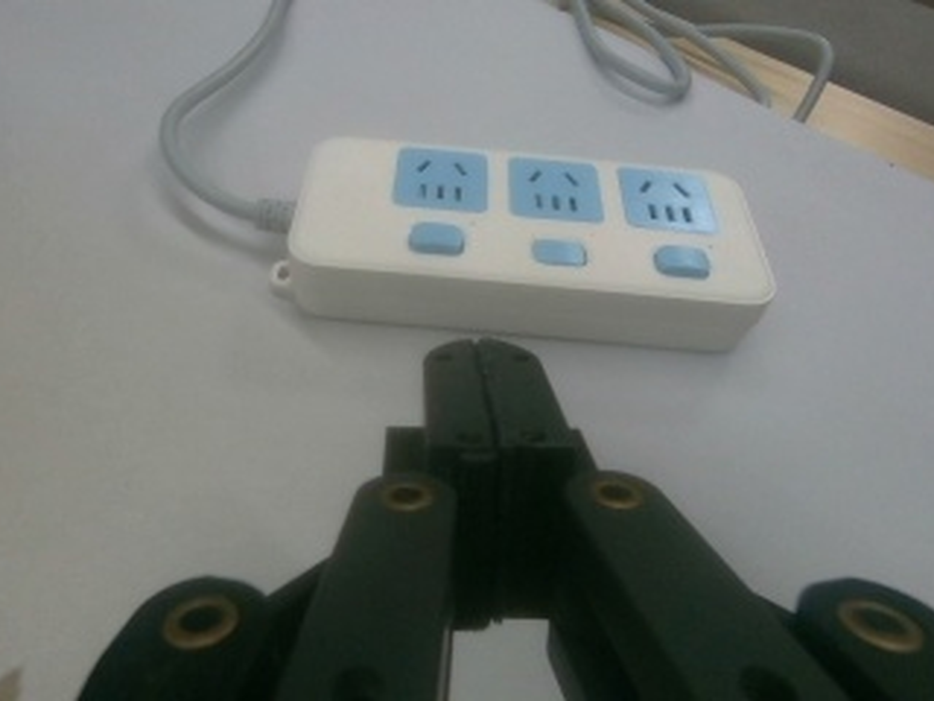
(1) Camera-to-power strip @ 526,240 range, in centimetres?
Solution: 22
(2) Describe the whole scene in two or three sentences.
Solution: A black gripper with its jaws closed reaches in from the bottom of the view, over a light grey or white surface. Ahead of it is a white power strip with three blue sockets and three blue switches, and a grey cable comes out of its left end. More grey cable is looped near the top right, by a light wood-coloured edge.
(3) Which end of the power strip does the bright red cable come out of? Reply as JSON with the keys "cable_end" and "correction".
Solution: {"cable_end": "left", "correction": "The cable is grey, not bright red."}
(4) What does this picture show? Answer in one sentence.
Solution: A white power strip with blue sockets and switches lies on a pale surface in front of a closed black gripper.
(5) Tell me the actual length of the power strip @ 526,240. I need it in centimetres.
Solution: 16
